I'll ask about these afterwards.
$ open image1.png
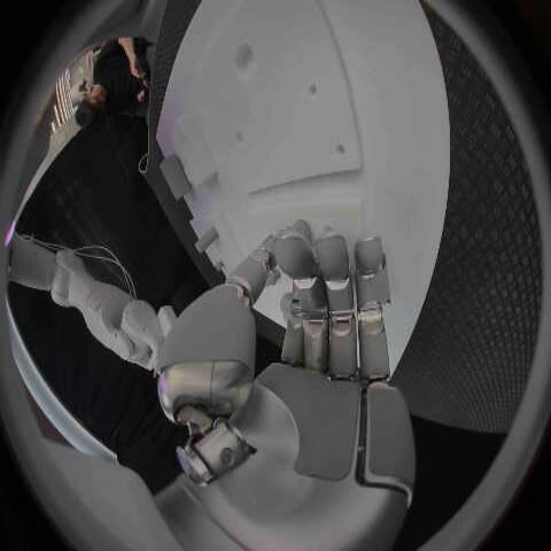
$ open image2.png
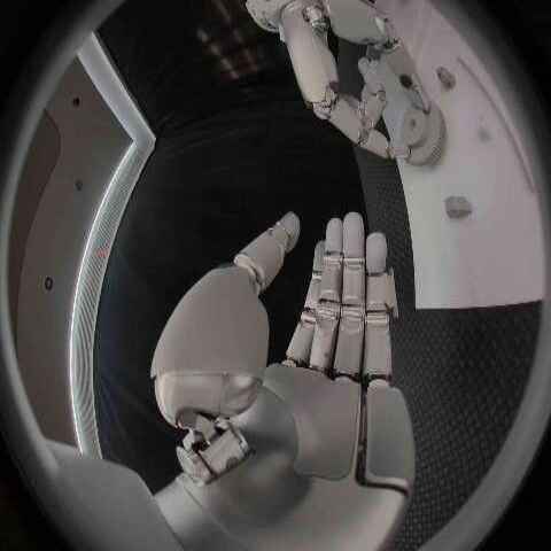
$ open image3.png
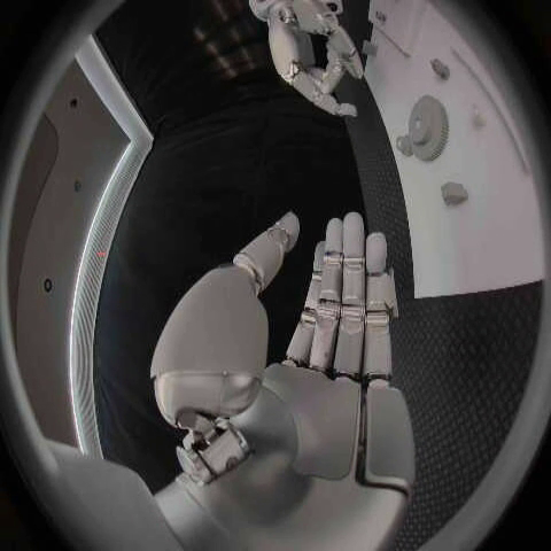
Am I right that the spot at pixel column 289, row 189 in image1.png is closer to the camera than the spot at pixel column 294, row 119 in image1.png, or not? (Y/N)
N
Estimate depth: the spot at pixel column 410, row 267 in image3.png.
Somewhere near 162 millimetres.
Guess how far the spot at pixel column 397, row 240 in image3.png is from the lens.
Estimated at 192 millimetres.
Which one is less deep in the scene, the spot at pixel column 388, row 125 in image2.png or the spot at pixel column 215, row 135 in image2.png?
The spot at pixel column 388, row 125 in image2.png sits closer.
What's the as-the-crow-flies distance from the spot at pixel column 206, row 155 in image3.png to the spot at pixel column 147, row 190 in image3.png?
I'd say 545 millimetres.
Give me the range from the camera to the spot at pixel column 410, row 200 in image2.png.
Depth: 154 millimetres.
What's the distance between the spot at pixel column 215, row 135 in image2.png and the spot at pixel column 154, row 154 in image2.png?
About 732 millimetres.
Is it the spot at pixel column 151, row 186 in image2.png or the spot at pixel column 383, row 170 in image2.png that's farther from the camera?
The spot at pixel column 151, row 186 in image2.png is further away.
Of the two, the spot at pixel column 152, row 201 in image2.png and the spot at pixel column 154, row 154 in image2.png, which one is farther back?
That would be the spot at pixel column 154, row 154 in image2.png.
